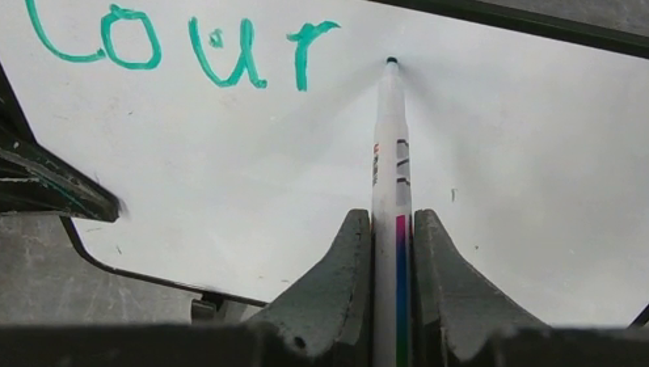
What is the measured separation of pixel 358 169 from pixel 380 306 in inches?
5.12

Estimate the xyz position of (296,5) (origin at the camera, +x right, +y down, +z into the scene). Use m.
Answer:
(-0.008, -0.057, 0.181)

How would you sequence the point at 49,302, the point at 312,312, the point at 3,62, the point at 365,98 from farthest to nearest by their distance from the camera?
the point at 49,302 → the point at 3,62 → the point at 365,98 → the point at 312,312

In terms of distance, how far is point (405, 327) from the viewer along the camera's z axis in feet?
0.333

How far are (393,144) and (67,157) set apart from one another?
181 millimetres

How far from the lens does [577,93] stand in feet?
0.566

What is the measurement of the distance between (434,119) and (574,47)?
0.054 metres

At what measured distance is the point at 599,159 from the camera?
0.188m

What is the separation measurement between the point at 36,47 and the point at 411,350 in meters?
0.198

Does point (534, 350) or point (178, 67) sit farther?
point (178, 67)

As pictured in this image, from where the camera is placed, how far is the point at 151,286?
0.367 meters

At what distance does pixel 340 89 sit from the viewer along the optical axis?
0.663ft

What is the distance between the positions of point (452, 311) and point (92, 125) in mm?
214

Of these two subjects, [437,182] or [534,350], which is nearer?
[534,350]

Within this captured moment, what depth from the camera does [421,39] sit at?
176 millimetres

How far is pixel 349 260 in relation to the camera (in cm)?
10.7

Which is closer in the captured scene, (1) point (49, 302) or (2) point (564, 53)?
(2) point (564, 53)

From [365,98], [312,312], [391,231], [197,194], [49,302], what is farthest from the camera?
[49,302]

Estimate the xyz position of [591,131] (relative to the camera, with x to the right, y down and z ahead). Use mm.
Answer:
(91, -17, 181)

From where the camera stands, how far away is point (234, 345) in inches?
1.45

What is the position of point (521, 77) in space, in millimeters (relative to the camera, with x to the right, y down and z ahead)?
(64, -34, 175)

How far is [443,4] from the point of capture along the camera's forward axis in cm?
16.5

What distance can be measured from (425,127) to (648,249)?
103mm
